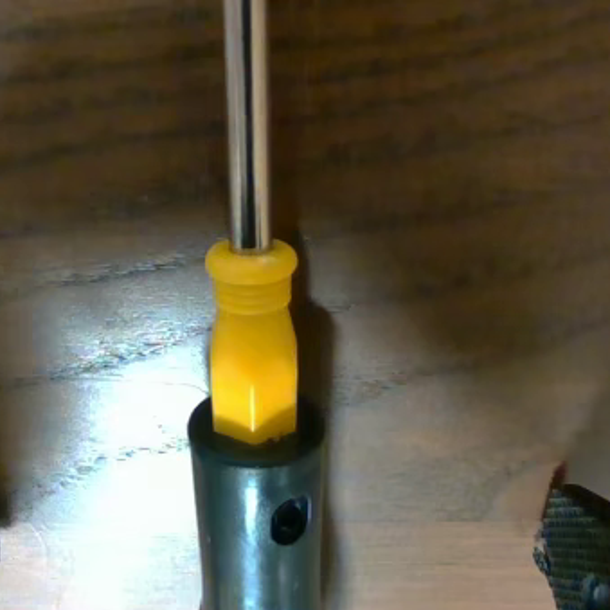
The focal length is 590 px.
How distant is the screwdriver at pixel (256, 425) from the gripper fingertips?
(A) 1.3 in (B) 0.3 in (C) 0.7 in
A
